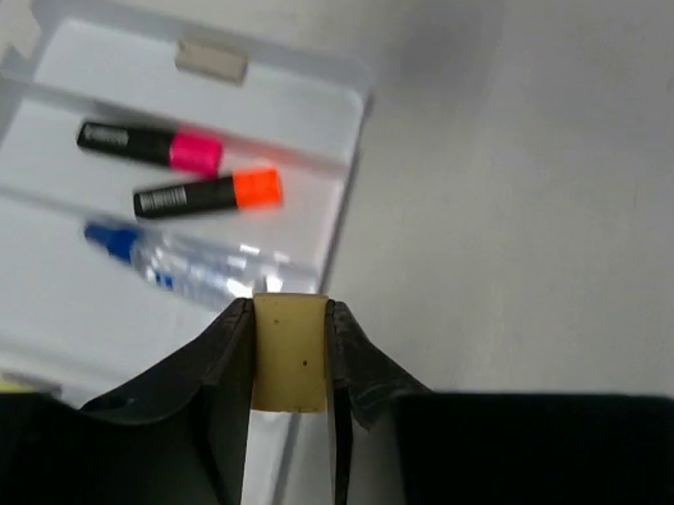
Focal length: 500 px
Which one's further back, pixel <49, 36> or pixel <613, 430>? pixel <49, 36>
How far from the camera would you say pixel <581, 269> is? approximately 387 mm
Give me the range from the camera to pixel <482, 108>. approximately 414 mm
